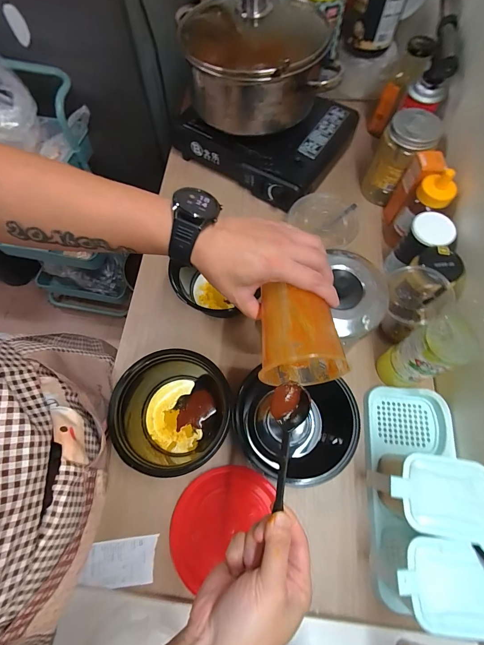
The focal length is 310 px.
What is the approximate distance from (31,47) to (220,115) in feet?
2.179

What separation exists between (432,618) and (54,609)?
412mm

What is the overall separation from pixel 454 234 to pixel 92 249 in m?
0.528

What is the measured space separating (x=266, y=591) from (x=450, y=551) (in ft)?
0.830

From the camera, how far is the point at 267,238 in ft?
0.939

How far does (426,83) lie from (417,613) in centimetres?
77.9

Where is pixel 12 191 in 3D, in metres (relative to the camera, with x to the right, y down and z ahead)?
(-0.199, -0.113, 0.266)

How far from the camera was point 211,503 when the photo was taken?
0.454 metres

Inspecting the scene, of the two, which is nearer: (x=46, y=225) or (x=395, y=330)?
(x=46, y=225)

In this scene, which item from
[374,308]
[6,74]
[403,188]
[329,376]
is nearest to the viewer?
[329,376]

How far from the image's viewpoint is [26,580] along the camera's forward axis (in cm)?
28.4

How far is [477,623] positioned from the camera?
32.8 cm

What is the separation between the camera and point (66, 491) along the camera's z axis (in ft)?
1.033

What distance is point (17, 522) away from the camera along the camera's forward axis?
0.239 metres

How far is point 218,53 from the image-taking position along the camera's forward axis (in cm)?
58.4

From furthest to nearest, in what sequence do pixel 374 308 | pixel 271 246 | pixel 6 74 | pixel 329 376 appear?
pixel 6 74, pixel 374 308, pixel 329 376, pixel 271 246

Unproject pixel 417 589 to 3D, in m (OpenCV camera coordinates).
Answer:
(0.191, 0.290, 0.337)

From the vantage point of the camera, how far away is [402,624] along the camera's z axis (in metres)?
0.403

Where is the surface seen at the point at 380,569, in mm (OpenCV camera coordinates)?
(179, 321, 402)

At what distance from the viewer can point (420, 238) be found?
49.6 centimetres

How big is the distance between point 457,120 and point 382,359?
46.2 cm

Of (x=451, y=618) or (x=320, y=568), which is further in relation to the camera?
(x=320, y=568)

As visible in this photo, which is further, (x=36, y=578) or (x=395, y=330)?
(x=395, y=330)
